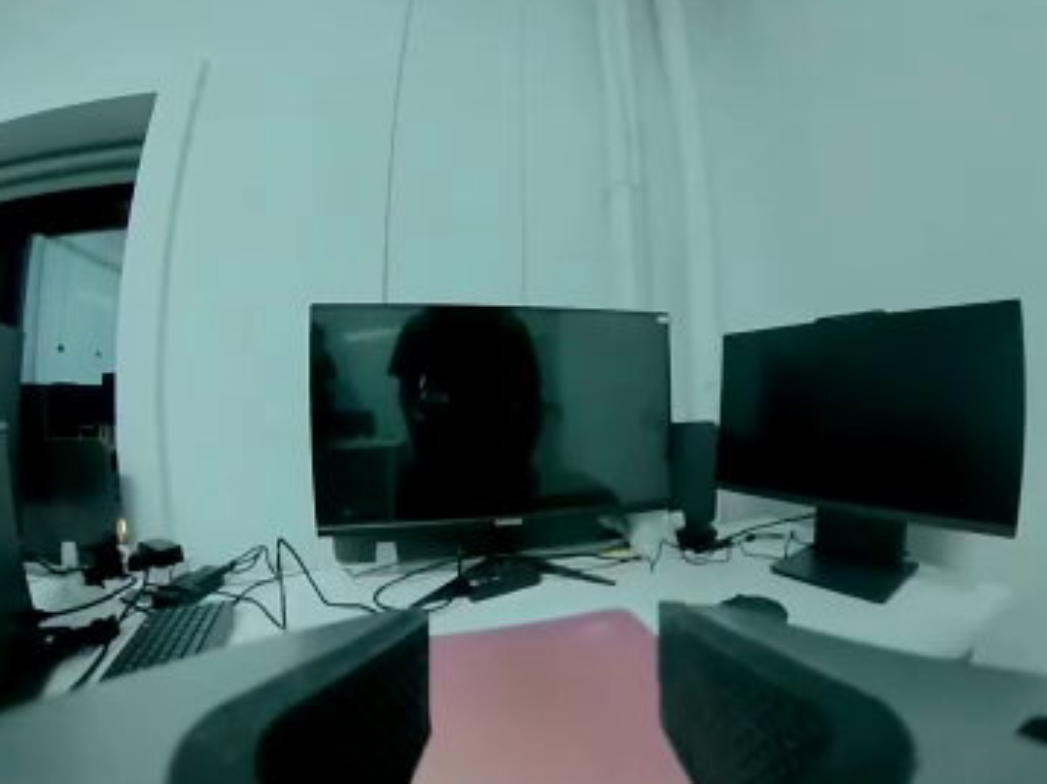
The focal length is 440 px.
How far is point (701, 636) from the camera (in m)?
0.076
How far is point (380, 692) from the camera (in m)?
0.064
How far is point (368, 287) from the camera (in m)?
0.865
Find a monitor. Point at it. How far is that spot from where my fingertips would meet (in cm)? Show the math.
Where the fingertips would meet: pixel (580, 603), depth: about 11.0 cm
Monitor: pixel (450, 415), depth: about 69.5 cm
Forward = object depth - fingertip depth = 69.5 - 11.0 = 58.5 cm
Right of the fingertips: about -16.9 cm
Down from the fingertips: about -3.2 cm
Total distance = sqrt(forward^2 + right^2 + down^2) = sqrt(58.5^2 + (-16.9)^2 + (-3.2)^2) = 61.0 cm
